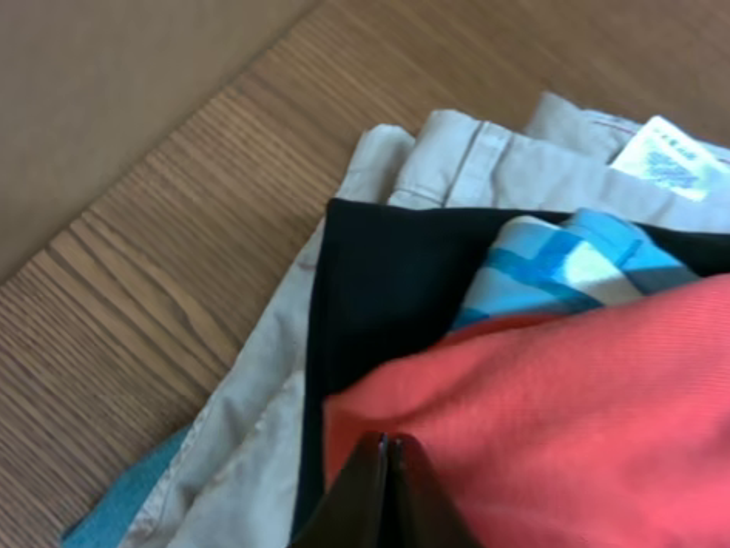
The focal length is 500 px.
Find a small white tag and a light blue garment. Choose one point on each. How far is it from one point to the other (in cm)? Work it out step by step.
Small white tag: pixel (662, 156), depth: about 20.2 cm
Light blue garment: pixel (104, 525), depth: about 18.7 cm
Difference across the image: about 26.0 cm
Depth difference = 20.2 - 18.7 = 1.5 cm
Straight-line distance = sqrt(difference across the image^2 + depth difference^2) = sqrt(26.0^2 + 1.5^2) = 26.0 cm
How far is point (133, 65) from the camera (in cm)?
21.0
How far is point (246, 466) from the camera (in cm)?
15.9
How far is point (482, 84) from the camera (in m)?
0.29
